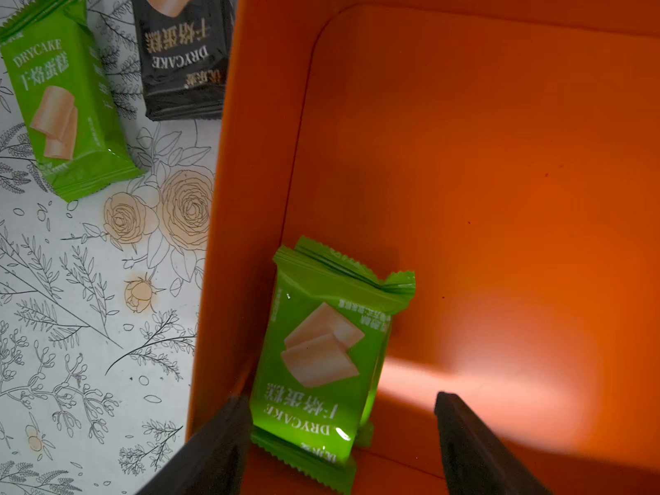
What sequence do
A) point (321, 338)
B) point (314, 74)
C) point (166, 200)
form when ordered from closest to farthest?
1. point (321, 338)
2. point (314, 74)
3. point (166, 200)

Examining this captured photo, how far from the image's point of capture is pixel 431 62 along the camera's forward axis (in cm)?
11.3

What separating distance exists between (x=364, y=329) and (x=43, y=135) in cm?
17.8

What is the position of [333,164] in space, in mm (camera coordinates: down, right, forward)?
(-35, 2, 126)

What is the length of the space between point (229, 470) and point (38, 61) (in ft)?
0.62

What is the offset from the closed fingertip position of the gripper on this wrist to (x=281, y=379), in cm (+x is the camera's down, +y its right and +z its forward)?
(-0.3, -2.1, 1.3)

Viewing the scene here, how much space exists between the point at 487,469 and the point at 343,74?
5.28 inches

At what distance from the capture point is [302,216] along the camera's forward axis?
131 millimetres

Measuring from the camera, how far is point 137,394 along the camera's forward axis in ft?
0.55

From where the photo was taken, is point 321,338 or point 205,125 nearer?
point 321,338

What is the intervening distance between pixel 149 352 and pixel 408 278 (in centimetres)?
15.0

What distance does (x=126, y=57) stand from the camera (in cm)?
14.5

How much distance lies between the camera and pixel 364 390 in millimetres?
103

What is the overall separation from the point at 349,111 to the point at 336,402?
4.39 inches

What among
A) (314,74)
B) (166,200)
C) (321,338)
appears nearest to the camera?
(321,338)

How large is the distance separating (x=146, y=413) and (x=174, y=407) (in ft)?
0.07

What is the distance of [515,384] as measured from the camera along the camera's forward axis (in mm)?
120

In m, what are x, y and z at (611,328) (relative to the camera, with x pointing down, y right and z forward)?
(0.031, 0.115, 0.110)

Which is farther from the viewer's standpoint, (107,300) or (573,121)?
(107,300)

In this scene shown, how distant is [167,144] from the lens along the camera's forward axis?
0.475 feet

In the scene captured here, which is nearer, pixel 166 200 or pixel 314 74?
pixel 314 74

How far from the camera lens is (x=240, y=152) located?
8.2 centimetres

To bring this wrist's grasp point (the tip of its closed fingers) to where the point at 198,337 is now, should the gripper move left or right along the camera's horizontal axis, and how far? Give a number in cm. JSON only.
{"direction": "left", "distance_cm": 4.1}

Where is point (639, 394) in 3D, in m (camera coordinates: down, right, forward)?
(0.057, 0.127, 0.110)

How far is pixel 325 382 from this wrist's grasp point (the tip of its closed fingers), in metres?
0.01

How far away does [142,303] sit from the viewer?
159 millimetres

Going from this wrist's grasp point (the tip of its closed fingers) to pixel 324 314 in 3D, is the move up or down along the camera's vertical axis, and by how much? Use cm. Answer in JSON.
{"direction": "up", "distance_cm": 2.8}
